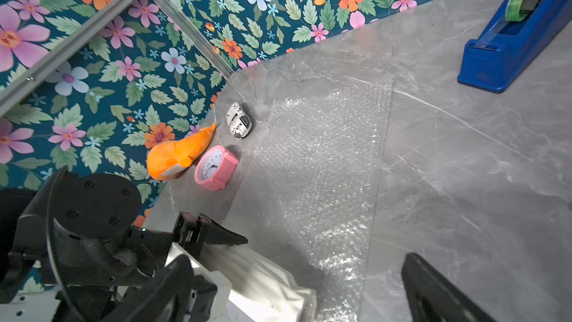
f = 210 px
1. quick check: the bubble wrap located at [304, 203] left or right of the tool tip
right
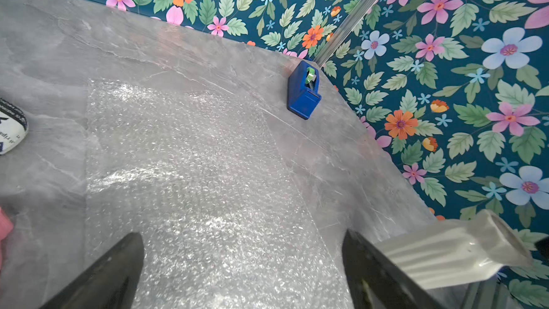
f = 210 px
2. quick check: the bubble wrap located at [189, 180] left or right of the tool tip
left
